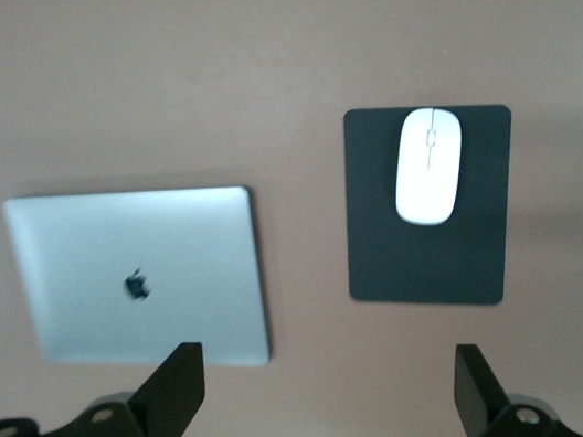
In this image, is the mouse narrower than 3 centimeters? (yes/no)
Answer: no
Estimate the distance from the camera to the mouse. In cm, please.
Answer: 40.2 centimeters
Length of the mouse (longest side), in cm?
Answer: 11.3 centimeters
